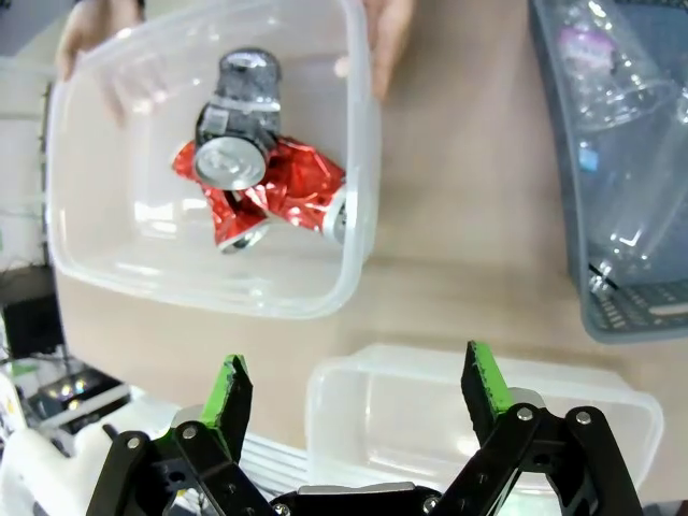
Query: Is the surface at <509, 340> or the surface at <32, 239> the nearer one?
Result: surface at <509, 340>
Query: Say the depth of the surface at <633, 254>. Report lengths in cm. Leave out the unit.
Result: 30.1
Query: what is distance between the surface at <509, 340> and the surface at <32, 239>
Report lengths in cm. Leave out the unit.
Result: 275.9
Query: Give the depth of the surface at <560, 213> relative to the camera. Report lengths in cm. Leave out the unit.
Result: 32.4
